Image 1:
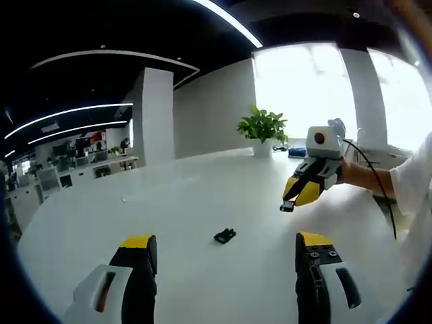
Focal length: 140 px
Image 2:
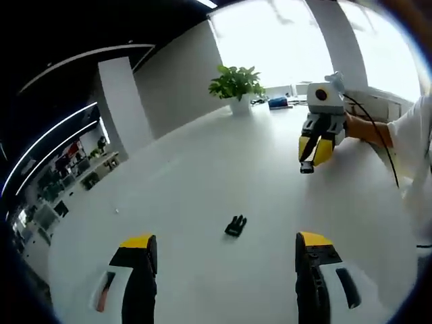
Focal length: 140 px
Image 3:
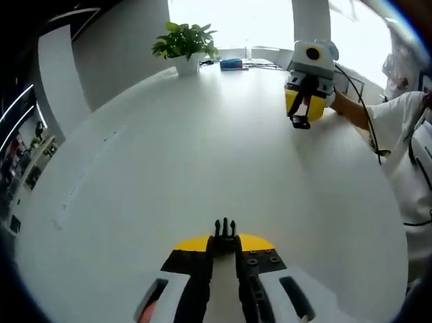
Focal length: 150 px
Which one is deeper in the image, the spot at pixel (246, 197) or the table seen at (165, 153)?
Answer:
the table seen at (165, 153)
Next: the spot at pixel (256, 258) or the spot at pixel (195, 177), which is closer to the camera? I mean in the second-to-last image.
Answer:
the spot at pixel (256, 258)
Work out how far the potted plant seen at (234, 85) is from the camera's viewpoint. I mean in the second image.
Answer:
about 79.3 centimeters
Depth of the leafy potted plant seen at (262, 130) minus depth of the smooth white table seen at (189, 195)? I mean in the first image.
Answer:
about 54.9 centimeters
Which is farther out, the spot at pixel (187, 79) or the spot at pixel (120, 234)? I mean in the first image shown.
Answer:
the spot at pixel (187, 79)
